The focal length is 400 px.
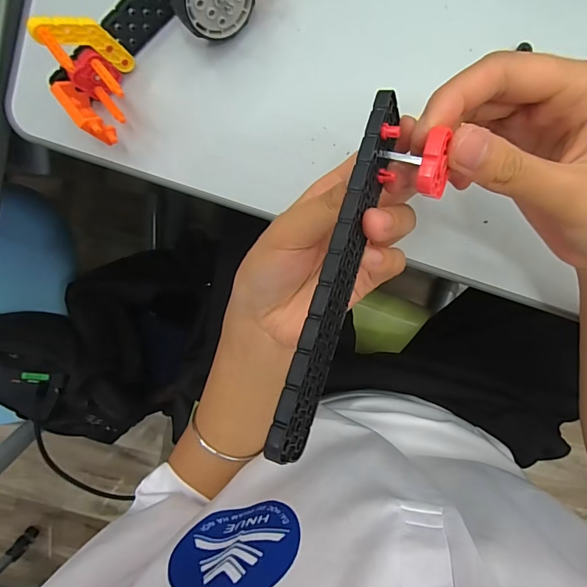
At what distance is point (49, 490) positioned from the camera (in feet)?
3.56

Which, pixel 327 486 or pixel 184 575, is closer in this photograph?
pixel 184 575

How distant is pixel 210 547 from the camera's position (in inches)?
9.05

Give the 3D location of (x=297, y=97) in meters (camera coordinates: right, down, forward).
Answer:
(0.005, -0.131, 0.270)

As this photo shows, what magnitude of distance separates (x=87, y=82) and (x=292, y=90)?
13.1 centimetres

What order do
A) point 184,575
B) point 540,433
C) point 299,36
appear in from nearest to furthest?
point 184,575 → point 299,36 → point 540,433

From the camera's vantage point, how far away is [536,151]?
0.18 metres

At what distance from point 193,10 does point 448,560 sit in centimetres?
34.5

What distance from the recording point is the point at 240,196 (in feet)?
0.94

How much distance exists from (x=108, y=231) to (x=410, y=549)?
1.01m

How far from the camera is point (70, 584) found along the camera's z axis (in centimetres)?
24.1

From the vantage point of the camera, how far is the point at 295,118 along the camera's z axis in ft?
0.89

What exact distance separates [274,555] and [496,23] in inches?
13.54

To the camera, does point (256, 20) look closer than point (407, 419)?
Yes

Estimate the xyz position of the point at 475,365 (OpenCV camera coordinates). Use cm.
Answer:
(21.0, 8.2, 44.2)

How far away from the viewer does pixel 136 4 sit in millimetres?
261

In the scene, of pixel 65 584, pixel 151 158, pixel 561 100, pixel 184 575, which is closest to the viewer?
pixel 561 100

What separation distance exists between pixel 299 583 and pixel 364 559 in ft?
0.13

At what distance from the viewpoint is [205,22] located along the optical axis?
0.25 metres

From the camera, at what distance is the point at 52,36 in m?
0.23

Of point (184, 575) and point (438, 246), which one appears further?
point (438, 246)

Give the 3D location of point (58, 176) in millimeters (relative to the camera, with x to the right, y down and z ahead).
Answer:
(-522, -265, 973)

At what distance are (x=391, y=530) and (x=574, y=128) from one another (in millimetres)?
230
